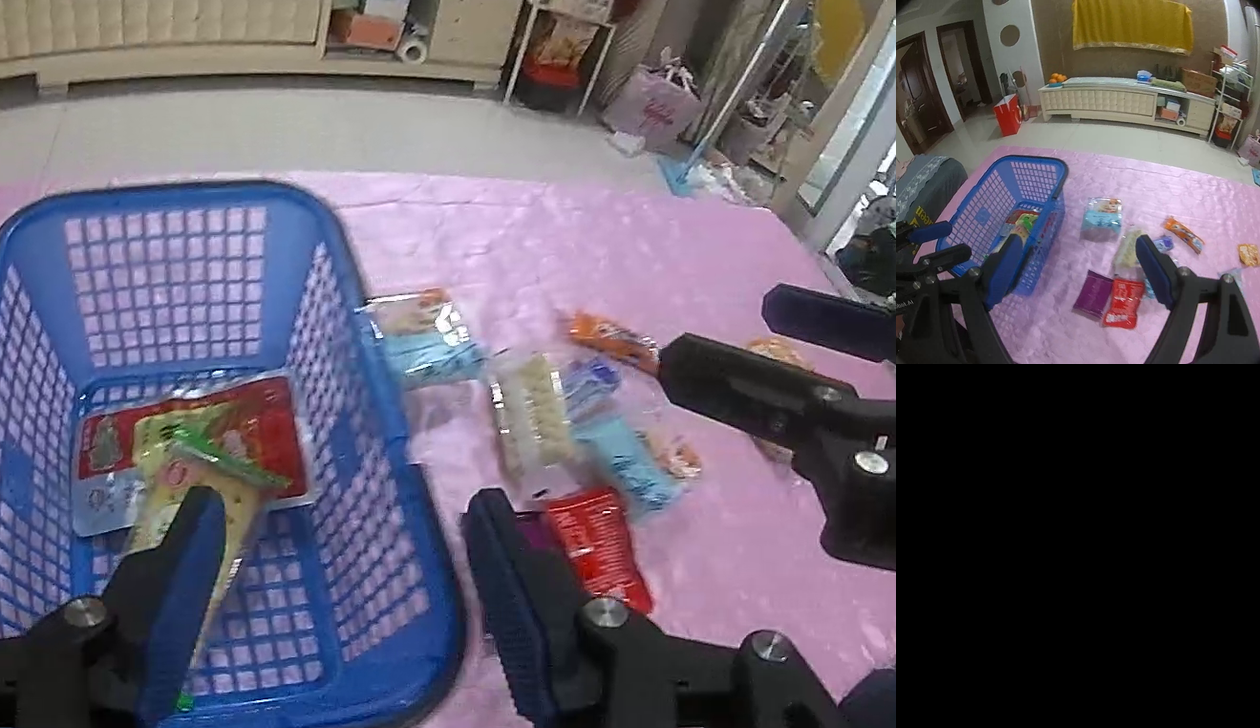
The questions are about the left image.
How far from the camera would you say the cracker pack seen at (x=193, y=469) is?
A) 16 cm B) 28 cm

B)

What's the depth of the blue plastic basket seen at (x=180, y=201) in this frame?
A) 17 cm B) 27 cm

B)

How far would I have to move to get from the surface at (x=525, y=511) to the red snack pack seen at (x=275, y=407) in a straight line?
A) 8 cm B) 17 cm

B)

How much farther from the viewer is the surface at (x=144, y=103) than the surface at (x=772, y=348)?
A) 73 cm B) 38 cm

A)

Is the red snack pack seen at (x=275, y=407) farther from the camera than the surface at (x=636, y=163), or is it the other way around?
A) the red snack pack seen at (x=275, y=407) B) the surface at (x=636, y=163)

B)

